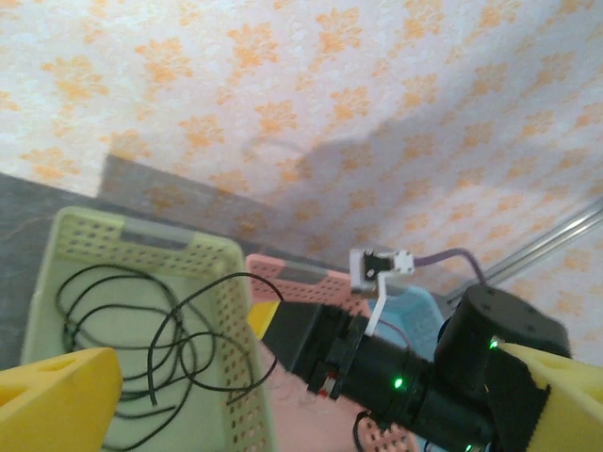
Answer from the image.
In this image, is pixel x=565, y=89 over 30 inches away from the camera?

no

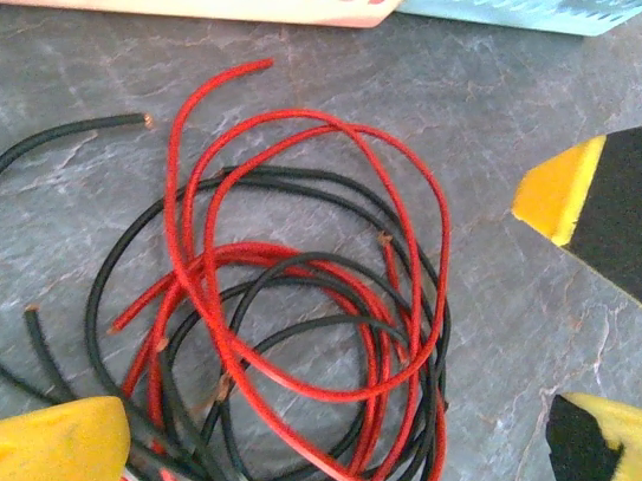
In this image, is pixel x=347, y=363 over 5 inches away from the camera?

yes

